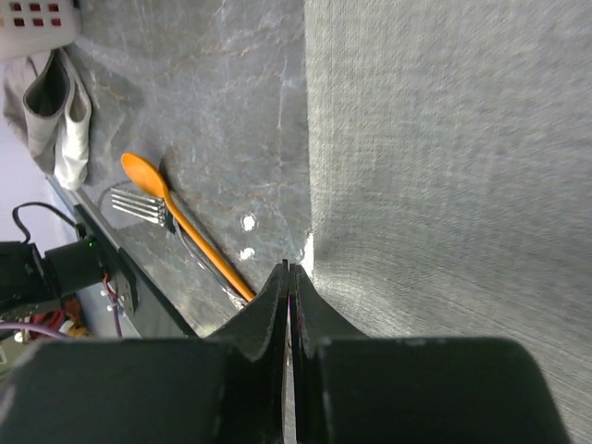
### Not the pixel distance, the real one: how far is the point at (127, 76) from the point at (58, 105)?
130 mm

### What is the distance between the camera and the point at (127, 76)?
280 mm

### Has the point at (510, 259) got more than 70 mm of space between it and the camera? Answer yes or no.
Yes

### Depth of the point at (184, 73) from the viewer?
217 mm

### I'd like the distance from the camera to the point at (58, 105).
357 mm

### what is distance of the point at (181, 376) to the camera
33 mm

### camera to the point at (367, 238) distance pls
145 mm

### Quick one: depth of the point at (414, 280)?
135 mm

